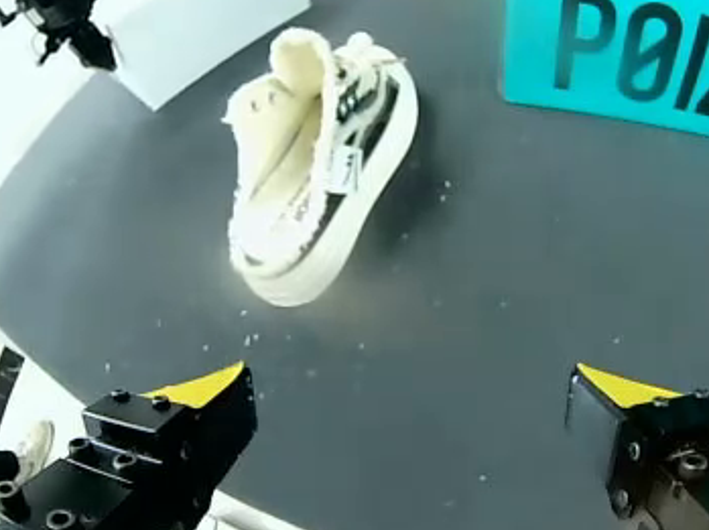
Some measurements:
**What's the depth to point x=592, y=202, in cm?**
About 29.3 cm

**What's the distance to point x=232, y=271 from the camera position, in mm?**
About 336 mm

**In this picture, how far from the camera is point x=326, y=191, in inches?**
About 11.2 in

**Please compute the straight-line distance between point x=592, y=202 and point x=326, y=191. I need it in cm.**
About 20.3 cm

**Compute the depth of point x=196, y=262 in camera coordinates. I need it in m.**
About 0.350 m

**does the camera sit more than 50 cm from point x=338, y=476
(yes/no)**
No

